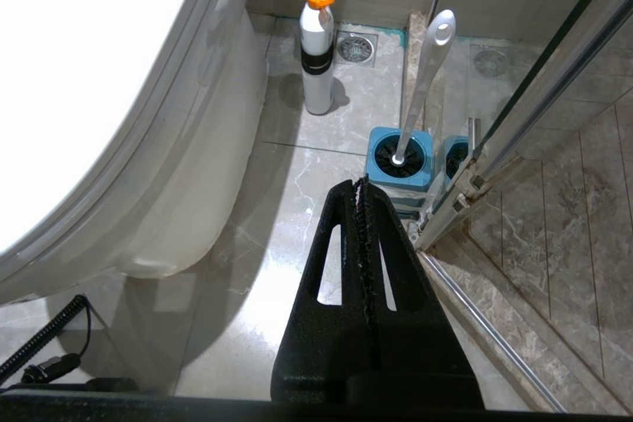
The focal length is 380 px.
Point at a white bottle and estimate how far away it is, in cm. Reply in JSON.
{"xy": [318, 22], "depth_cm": 61.6}
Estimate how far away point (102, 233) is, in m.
0.354
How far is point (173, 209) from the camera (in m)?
0.526
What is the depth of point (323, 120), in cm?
81.9
